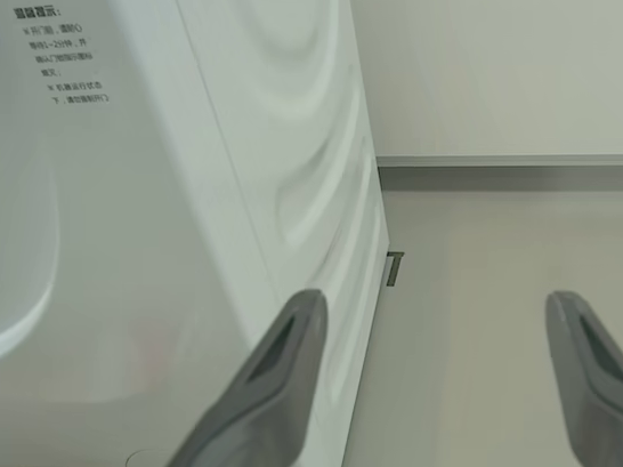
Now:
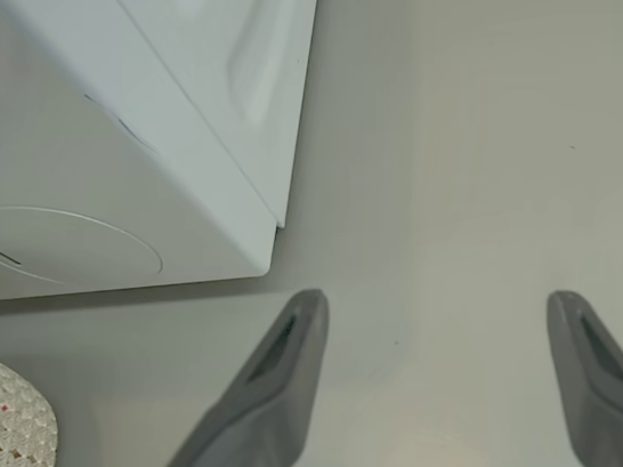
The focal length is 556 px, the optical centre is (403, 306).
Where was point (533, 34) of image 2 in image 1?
[533, 345]
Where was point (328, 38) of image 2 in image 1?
[381, 326]
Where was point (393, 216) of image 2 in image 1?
out of view
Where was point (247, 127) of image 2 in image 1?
[330, 403]
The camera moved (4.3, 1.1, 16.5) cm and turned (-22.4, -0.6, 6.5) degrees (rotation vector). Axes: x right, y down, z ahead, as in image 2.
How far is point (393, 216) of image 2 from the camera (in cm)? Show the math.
In image 1: out of view, so can't triangulate
Depth ≈ 45.3 cm
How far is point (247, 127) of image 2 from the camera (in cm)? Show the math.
In image 1: (330, 403)
Lens distortion: small
Corrected for the turn = (330, 403) rotated by (22.4, 0.6, -6.5) degrees = (335, 191)
Disparity in x = 335 − 247 = 88 px
Pixels from centre = 335 − 403 = -68 px
Depth = (focal length × move right − pixels from centre × move ahead) ÷ disparity = (556 × 4.3 − (-68) × 16.5) ÷ 88 = (2390.8 − (-1122)) ÷ 88 = 3512.8 ÷ 88 = 39.9 cm
